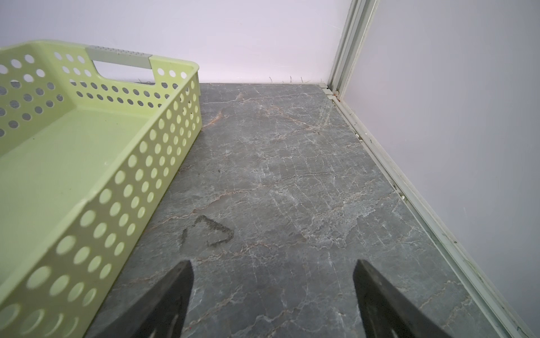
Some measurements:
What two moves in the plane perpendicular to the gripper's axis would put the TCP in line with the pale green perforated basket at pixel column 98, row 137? In its own frame, the gripper should go toward the pale green perforated basket by 223 mm to the left and 4 mm up.
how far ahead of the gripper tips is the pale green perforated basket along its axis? In the pointing direction, the distance still to close between the jaws and the pale green perforated basket is 173 mm.
